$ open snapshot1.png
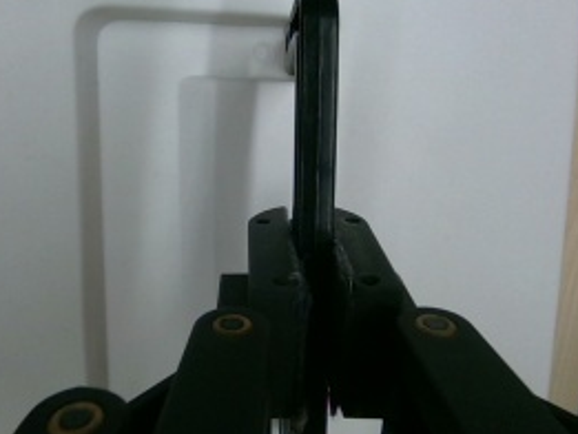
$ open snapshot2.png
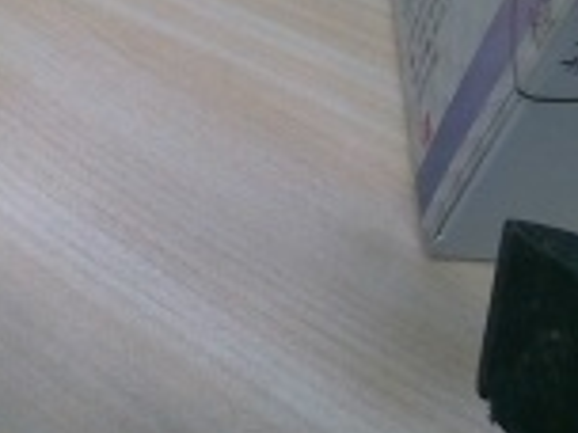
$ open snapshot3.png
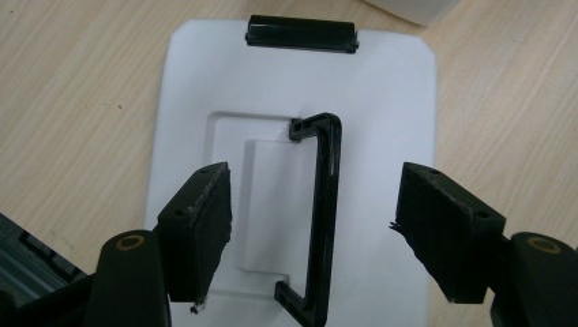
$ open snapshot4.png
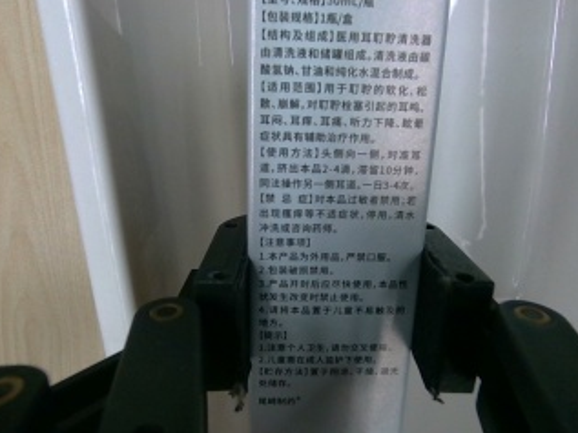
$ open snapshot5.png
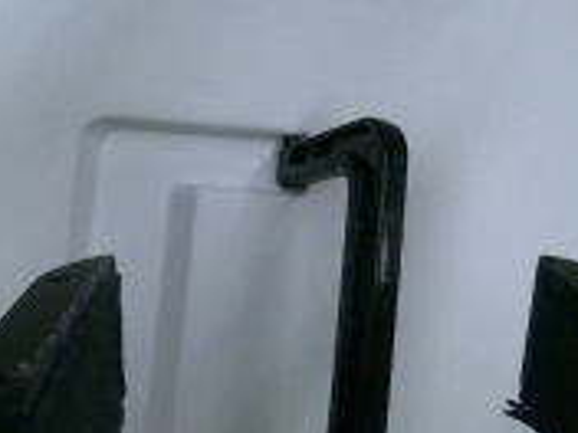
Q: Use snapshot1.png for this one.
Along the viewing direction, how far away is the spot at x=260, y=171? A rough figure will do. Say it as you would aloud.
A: Twenty-nine centimetres.
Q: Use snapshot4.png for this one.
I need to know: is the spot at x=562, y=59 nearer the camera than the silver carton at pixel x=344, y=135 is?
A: No.
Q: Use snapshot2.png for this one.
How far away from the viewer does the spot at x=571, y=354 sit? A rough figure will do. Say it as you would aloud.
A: Nine centimetres.
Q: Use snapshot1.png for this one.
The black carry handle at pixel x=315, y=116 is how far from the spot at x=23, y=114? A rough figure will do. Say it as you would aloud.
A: Twenty-six centimetres.
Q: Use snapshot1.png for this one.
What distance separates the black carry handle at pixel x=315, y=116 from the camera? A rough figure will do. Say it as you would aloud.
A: Nine centimetres.
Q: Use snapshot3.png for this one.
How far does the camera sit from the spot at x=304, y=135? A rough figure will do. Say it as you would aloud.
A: Seventeen centimetres.
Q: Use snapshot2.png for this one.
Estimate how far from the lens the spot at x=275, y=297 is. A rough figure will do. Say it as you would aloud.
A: Fourteen centimetres.
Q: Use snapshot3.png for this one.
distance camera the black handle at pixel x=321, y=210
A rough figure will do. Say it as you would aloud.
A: Fourteen centimetres.
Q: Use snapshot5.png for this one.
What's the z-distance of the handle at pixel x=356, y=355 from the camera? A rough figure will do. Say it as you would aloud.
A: Fourteen centimetres.
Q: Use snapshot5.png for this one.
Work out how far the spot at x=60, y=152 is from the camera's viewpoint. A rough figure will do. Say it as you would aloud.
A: Eighteen centimetres.
